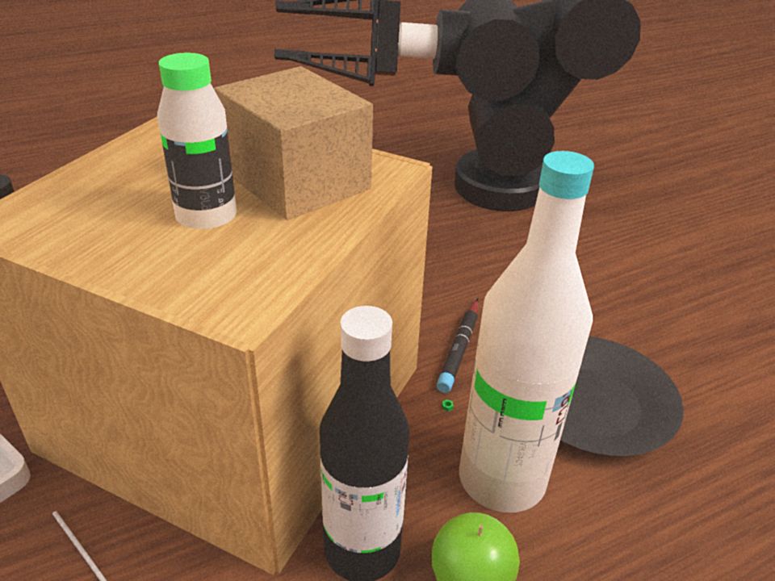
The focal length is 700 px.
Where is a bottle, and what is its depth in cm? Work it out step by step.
Position in the image: (364, 453)
Edges: (320, 443), (408, 443)
Span in the image = 408 − 320 = 88 px
Real span ≈ 5.7 cm
Depth = focal length × real span / span in the image = 700 × 5.7 / 88 = 45.3 cm
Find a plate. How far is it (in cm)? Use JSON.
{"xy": [621, 403], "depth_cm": 67.5}
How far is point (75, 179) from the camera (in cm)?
53.6
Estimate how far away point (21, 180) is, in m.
0.984
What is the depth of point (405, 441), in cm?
45.6
